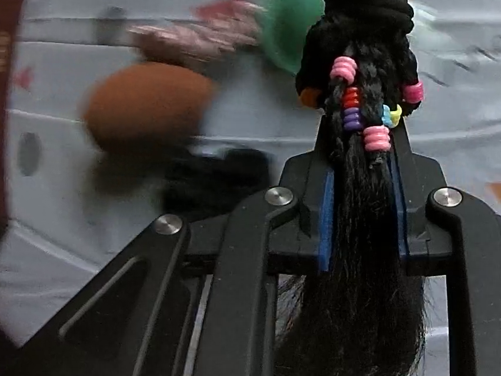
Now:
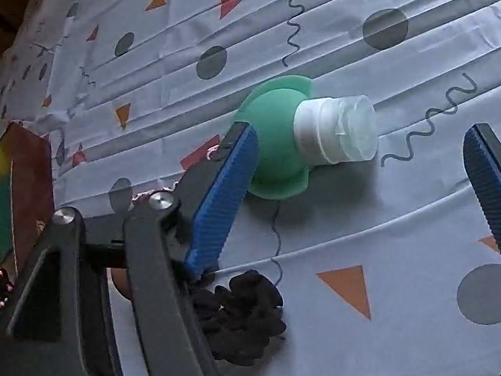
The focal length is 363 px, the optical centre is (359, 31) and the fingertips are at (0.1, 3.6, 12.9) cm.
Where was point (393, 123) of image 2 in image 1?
[438, 45]
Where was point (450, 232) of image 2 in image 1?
[464, 165]
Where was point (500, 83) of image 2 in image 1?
out of view
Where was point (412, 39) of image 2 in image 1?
out of view
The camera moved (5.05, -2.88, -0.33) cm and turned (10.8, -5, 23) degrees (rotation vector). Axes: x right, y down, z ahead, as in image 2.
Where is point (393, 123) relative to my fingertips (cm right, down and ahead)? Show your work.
Match in image 1: (438, 45)
Lens distortion: small
Without the rotation = (438, 45) rotated by (-10.8, 5, -23) degrees = (486, 74)
Shift in x = 486 − 393 = 93 px
Pixels from centre = 486 − 359 = 127 px
Depth = (focal length × move right − pixels from centre × move ahead) ÷ shift = (363 × 5.05 − 127 × (-0.33)) ÷ 93 = (1833.15 − (-41.91)) ÷ 93 = 1875.06 ÷ 93 = 20.2 cm
Right of the camera = (x − centre x) × depth ÷ focal length = (393 − 359) × 20.2 ÷ 363 = 1.9 cm
Down from the camera = (y − centre y) × depth ÷ focal length = (123 − 31) × 20.2 ÷ 363 = 5.1 cm
Offset = (right, down, depth) − fingertips = (1.9, 5.1, 20.2) − (0.1, 3.6, 12.9) = (1.8, 1.5, 7.3) cm
Between the fingers? no
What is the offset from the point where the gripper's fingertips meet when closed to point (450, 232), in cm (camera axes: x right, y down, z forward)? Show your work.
Match in image 1: (464, 165)
Lens distortion: large, but it has little effect on this depth
Without the rotation = (464, 165) rotated by (-10.8, 5, -23) degrees = (574, 187)
Shift in x = 574 − 450 = 124 px
Pixels from centre = 574 − 359 = 215 px
Depth = (focal length × move right − pixels from centre × move ahead) ÷ shift = (363 × 5.05 − 215 × (-0.33)) ÷ 124 = (1833.15 − (-70.95)) ÷ 124 = 1904.1 ÷ 124 = 15.4 cm
Right of the camera ≈ 4.5 cm
Down from the camera ≈ 9.9 cm
Offset = (right, down, depth) − fingertips = (4.5, 9.9, 15.4) − (0.1, 3.6, 12.9) = (4.4, 6.3, 2.5) cm
Between the fingers? no
